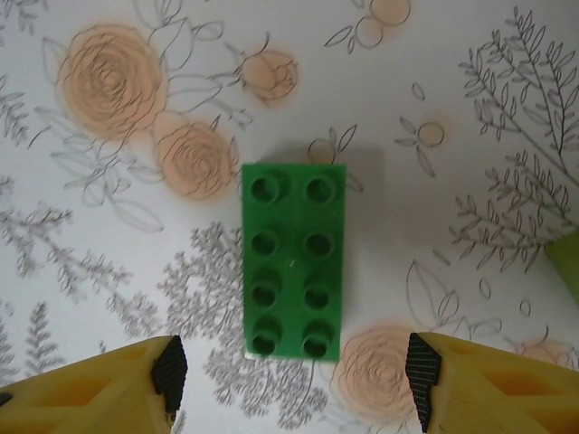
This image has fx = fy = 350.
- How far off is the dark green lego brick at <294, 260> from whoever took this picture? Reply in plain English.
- Looking through the camera, the dark green lego brick at <294, 260> is about 10.7 centimeters away.
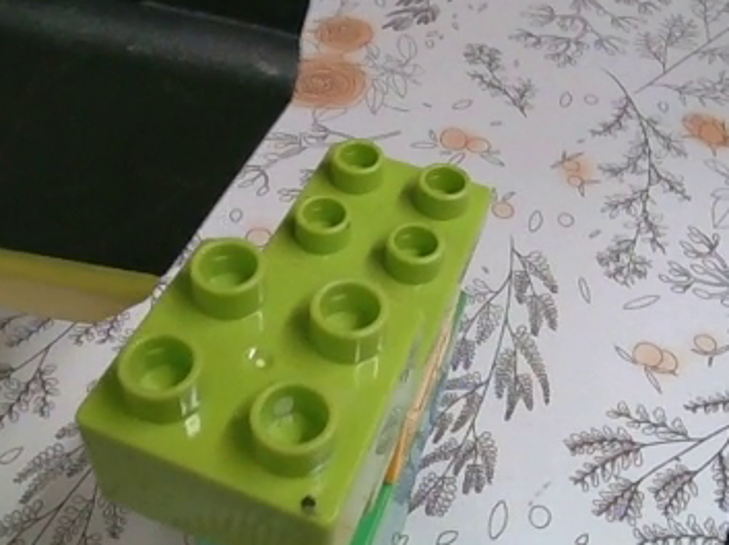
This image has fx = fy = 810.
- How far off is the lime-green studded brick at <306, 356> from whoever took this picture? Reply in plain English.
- Looking through the camera, the lime-green studded brick at <306, 356> is about 10.5 centimeters away.
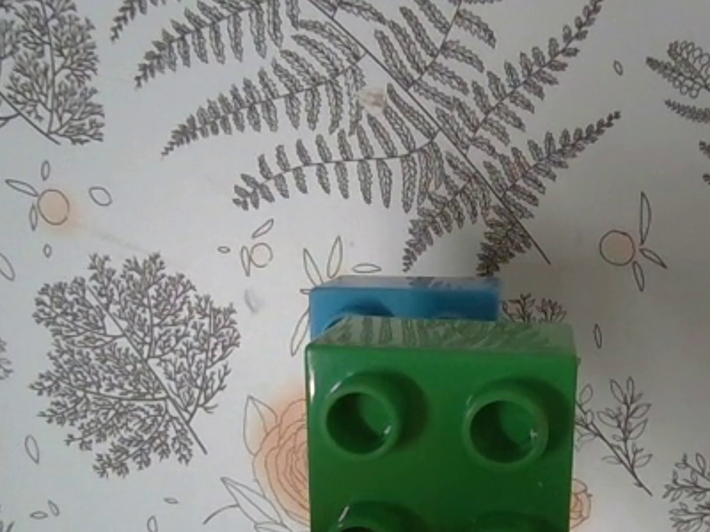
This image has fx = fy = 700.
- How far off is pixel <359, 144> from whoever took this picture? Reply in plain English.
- Looking through the camera, pixel <359, 144> is about 17.1 centimeters away.
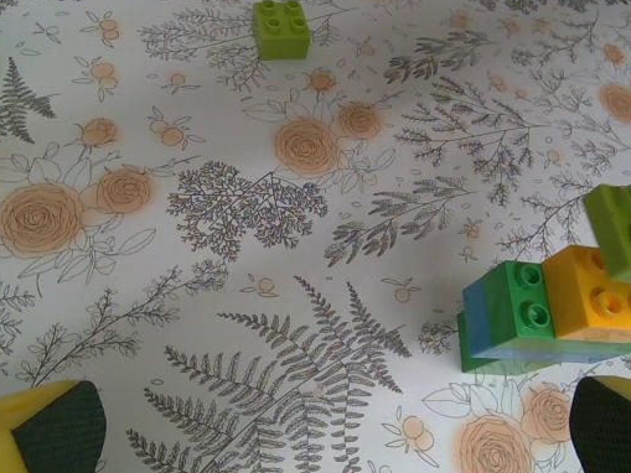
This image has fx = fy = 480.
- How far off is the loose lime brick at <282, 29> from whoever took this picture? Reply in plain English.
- Looking through the camera, the loose lime brick at <282, 29> is about 30.2 centimeters away.
